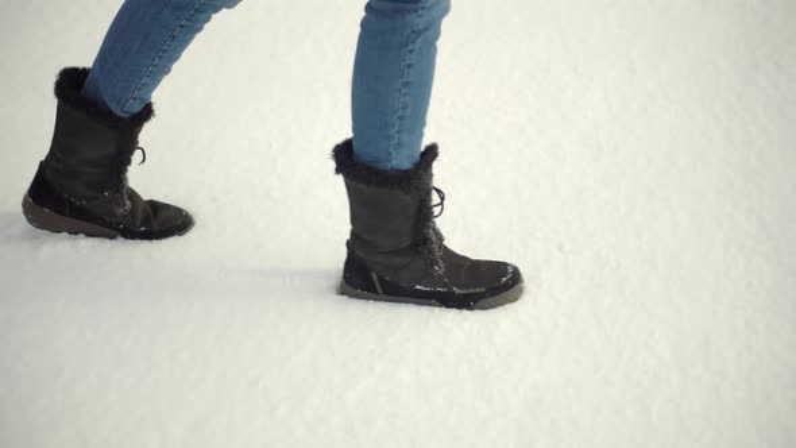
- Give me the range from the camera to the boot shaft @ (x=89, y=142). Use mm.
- 1464 millimeters
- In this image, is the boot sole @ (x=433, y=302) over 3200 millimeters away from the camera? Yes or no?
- no
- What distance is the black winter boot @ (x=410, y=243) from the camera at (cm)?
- 140.0 centimeters
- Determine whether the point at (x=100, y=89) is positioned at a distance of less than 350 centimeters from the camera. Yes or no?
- yes
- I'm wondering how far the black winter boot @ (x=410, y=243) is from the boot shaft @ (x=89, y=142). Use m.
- 0.508 meters
